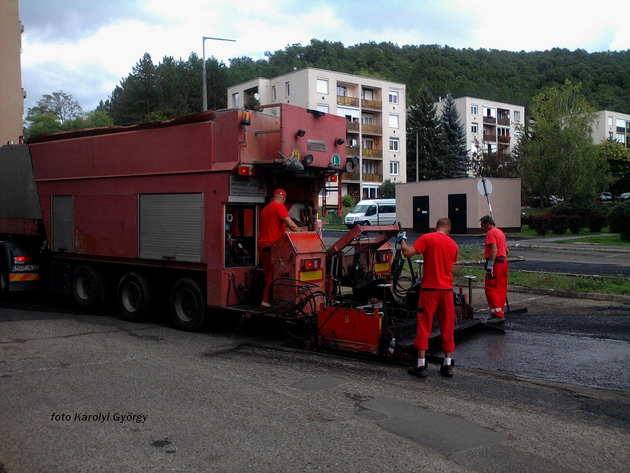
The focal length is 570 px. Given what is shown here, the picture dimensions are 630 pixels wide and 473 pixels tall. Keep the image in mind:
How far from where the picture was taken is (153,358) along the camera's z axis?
7.28 m

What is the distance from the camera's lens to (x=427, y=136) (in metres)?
65.3

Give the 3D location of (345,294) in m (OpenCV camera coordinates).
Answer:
(0.51, 0.98, 9.66)

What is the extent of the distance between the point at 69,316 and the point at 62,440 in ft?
20.6

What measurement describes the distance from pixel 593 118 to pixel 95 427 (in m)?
44.8

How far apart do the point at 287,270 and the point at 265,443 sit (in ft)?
12.0

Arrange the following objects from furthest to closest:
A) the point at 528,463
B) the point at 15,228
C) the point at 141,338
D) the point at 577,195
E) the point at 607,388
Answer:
the point at 577,195 > the point at 15,228 > the point at 141,338 > the point at 607,388 > the point at 528,463

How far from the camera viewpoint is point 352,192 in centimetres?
6419

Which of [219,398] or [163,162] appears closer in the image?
[219,398]

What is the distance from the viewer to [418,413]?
521 cm

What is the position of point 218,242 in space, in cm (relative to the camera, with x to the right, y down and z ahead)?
(-142, 8, 840)

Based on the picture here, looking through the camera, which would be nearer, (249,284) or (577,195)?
(249,284)

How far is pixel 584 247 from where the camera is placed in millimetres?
23000

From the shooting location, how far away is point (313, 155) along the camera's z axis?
29.7 ft

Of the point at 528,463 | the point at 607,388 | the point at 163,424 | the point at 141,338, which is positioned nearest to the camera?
the point at 528,463

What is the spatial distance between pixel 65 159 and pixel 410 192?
96.6 ft

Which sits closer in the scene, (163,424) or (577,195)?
(163,424)

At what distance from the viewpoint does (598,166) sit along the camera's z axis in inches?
1609

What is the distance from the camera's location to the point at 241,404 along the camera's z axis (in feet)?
17.9

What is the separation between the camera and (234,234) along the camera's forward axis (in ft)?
29.2

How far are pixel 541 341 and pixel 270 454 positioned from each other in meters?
5.32

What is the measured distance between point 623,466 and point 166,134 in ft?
24.6

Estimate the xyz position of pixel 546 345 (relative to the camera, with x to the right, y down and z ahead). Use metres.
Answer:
(3.25, 1.52, 8.01)
